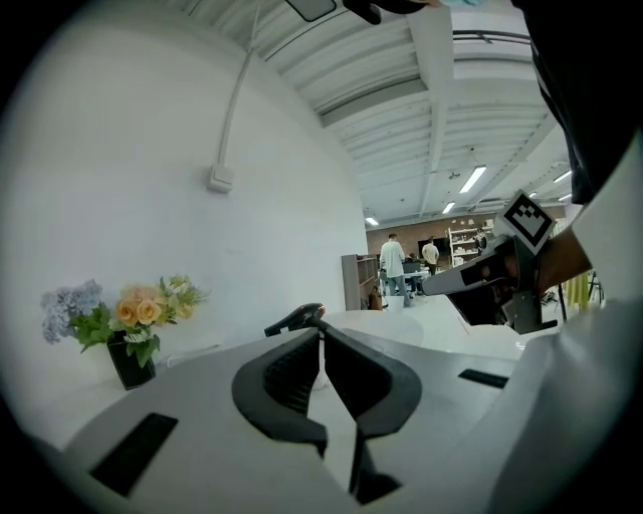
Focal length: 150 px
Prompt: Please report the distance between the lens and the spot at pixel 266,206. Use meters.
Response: 0.70 m

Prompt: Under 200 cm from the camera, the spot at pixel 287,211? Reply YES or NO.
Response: YES

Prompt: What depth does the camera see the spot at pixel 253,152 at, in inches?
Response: 25 in

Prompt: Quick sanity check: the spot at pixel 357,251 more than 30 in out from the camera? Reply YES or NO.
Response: YES

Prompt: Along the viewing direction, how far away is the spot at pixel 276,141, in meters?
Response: 0.78 m

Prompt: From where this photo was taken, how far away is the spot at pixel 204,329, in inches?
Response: 16 in

